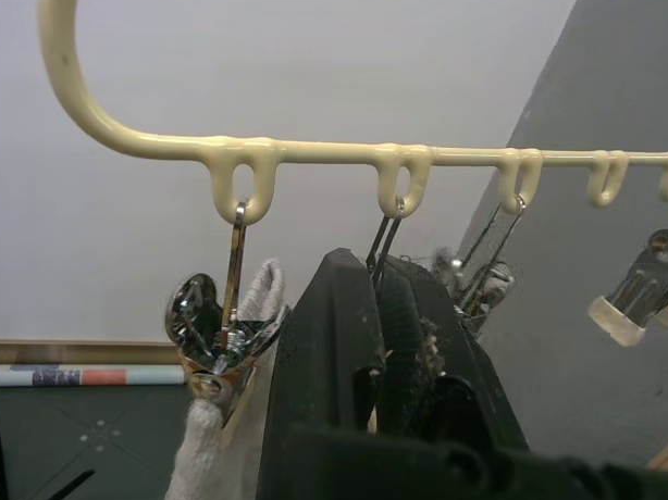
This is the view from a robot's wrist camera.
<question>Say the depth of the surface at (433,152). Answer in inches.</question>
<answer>5.1 inches</answer>
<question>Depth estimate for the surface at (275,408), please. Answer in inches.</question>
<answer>2.6 inches</answer>
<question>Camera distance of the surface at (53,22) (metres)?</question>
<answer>0.086 metres</answer>
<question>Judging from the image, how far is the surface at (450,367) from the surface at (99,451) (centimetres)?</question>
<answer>101.1 centimetres</answer>
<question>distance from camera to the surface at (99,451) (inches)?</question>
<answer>33.8 inches</answer>
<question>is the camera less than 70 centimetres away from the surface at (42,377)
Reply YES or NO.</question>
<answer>NO</answer>
